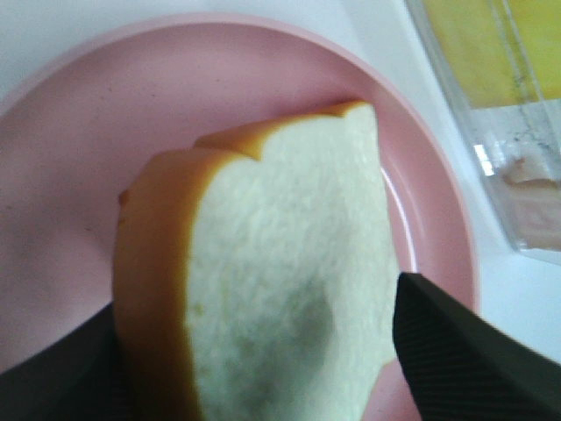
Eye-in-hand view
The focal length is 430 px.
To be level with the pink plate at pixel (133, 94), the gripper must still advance 54 millimetres.
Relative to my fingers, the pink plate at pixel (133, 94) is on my left.
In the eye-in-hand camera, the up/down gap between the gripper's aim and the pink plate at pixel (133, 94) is 50 millimetres up.
